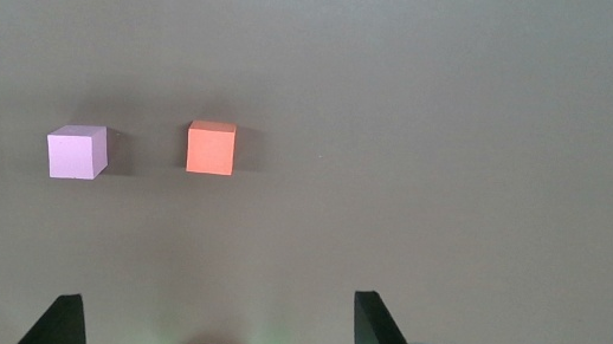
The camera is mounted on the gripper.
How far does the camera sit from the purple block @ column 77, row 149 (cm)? 60.9 cm.
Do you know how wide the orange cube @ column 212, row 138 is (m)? 0.060 m.
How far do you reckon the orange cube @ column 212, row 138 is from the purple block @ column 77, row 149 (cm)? 18.0 cm.
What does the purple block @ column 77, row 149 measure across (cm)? 7.7 cm.
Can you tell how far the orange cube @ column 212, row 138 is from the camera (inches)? 24.0 in.
